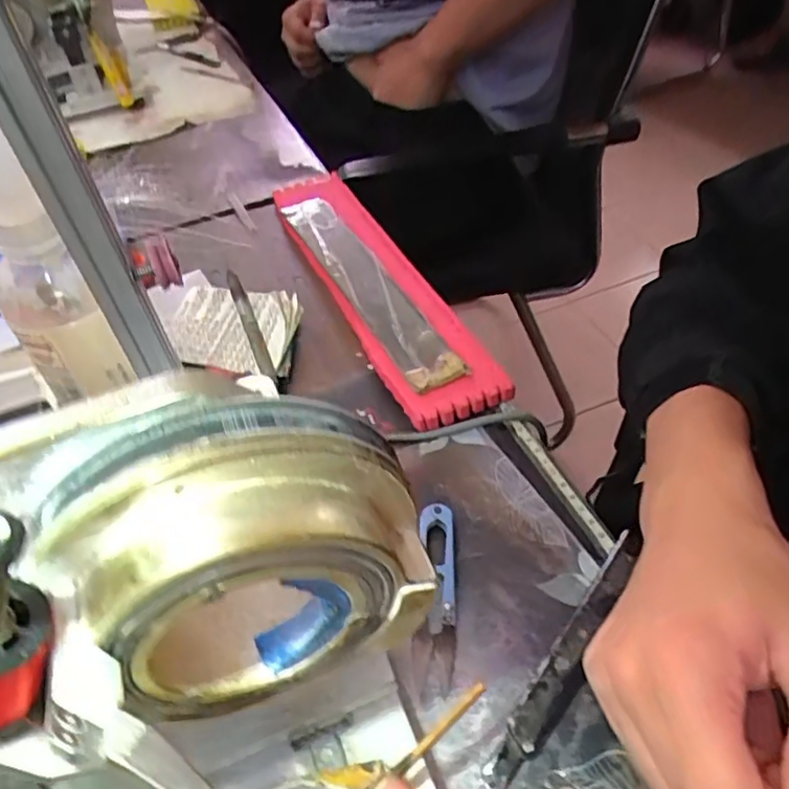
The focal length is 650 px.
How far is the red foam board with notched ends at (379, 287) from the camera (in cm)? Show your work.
Opposite edges: (305, 181), (470, 417)
Actual size ≈ 23.9 cm
Size in the image = √((470 - 305)² + (417 - 181)²) = 288 px
Depth = focal length · actual size / size in the image = 650 · 23.9 / 288 = 53.9 cm
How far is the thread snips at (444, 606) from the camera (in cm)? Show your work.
Opposite edges: (441, 502), (431, 700)
Actual size ≈ 11.0 cm
Size in the image = √((441 - 431)² + (700 - 502)²) = 198 px
Depth = focal length · actual size / size in the image = 650 · 11.0 / 198 = 36.1 cm
